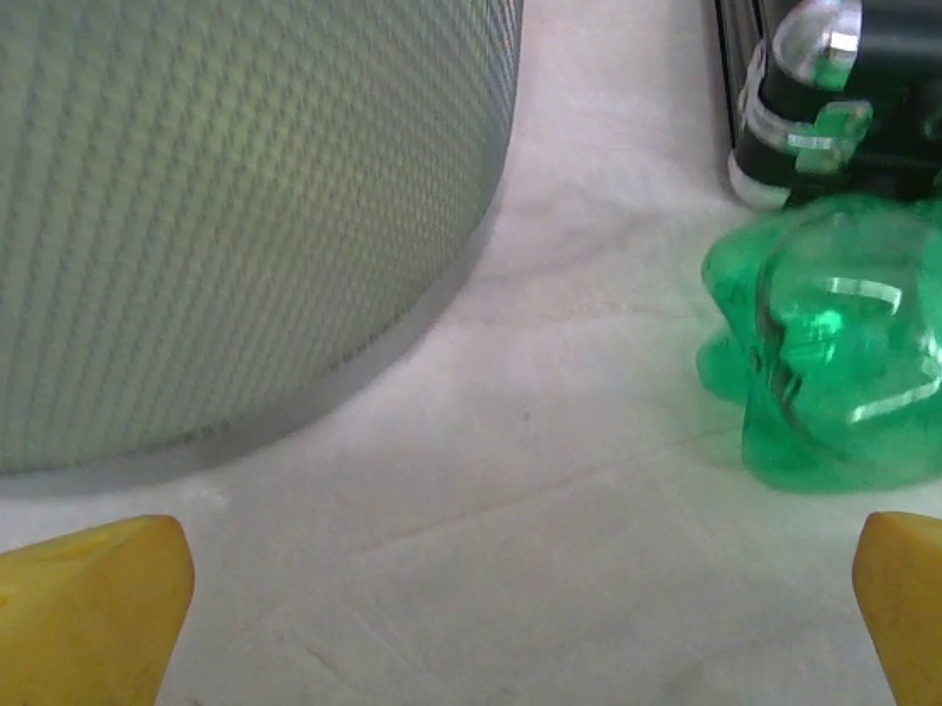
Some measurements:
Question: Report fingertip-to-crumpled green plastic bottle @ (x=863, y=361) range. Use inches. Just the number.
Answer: 3

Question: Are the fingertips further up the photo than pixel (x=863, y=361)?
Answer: no

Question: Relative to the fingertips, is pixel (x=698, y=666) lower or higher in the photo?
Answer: lower

